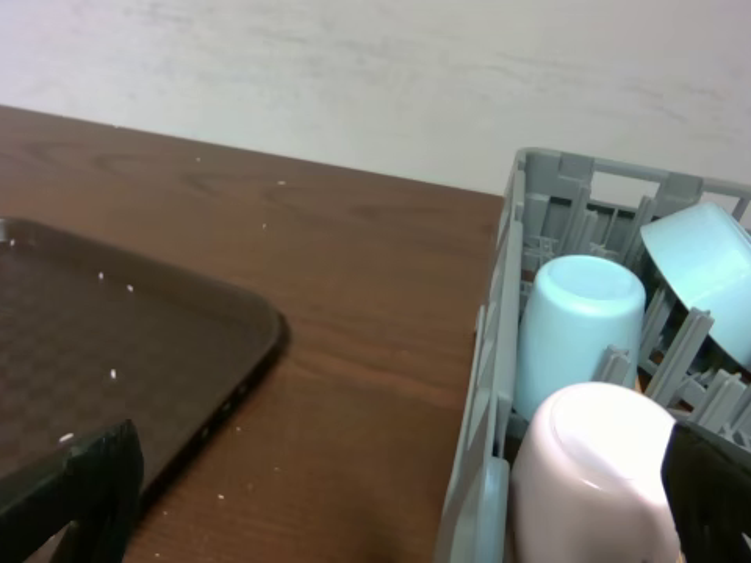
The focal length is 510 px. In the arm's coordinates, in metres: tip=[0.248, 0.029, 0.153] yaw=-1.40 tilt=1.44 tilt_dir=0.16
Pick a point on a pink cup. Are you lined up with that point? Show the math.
Pink cup: pixel (600, 468)
Spot straight below the gripper: below the image
Offset right in the image ≈ 0.069 m
Offset up in the image ≈ 0.050 m
Image right, in the arm's axes = (cos(yaw), sin(yaw)) = (cos(-1.40), sin(-1.40)) = (0.170, -0.985)
Image up, in the arm's axes = (-sin(yaw), cos(yaw)) = (0.985, 0.170)
Move = offset right × image right + offset up × image up = 0.069 × (0.170, -0.985) + 0.050 × (0.985, 0.170) = (0.061, -0.059) m
Target = tip + move = (0.248, 0.029) + (0.061, -0.059) = (0.309, -0.030) m
Length of the move = √(0.061² + (-0.059)²) = 0.085 m
Lined up (within 0.02 m)? 0.085 ≥ 0.02, so no
